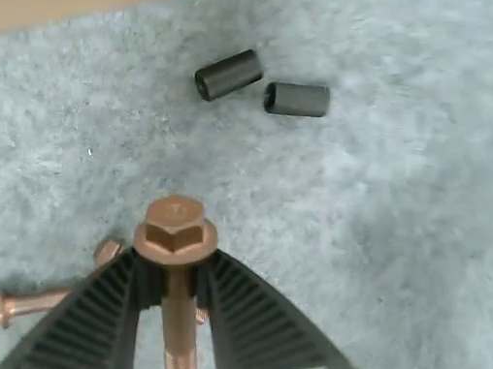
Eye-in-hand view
(1) which is deeper the loose sleeves seen at 228,75 or the copper bolt seen at 175,237
Use a full sentence.
Solution: Comparing the loose sleeves seen at 228,75 with the copper bolt seen at 175,237, the object at greater depth is the loose sleeves.
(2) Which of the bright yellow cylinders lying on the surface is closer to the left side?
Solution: Neither; the cylinders are black, not yellow.
(3) How far should the jaws open to grab the loose sleeves seen at 228,75? Use millimeters. Use a full sentence.
Solution: Measured across, the loose sleeves seen at 228,75 comes to 18 mm.
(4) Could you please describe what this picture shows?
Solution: A dark gripper holds a copper-coloured hex-headed bolt above a mottled grey surface, on which further copper-coloured hardware and two short black cylinders lie.
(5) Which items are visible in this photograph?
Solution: Copper-coloured bolts, two short black cylinders and a dark gripper are visible over a mottled grey surface.
